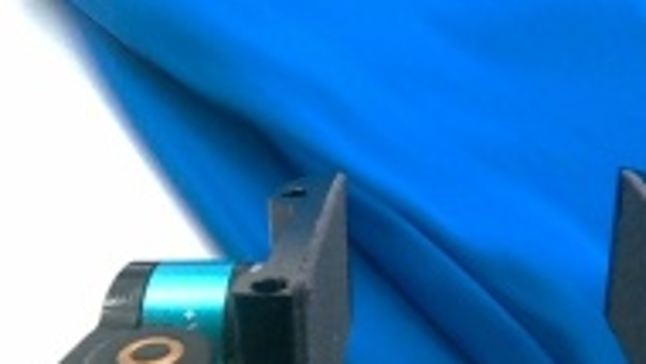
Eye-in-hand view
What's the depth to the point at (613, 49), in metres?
Roughly 0.187 metres.
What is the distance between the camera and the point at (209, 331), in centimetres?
8.0 centimetres, roughly.
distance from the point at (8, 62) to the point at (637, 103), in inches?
About 5.9 inches apart.
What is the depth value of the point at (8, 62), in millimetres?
About 178 millimetres from the camera.
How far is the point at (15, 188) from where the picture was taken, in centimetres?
About 16.2 centimetres.
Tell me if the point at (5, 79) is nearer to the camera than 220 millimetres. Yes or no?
yes
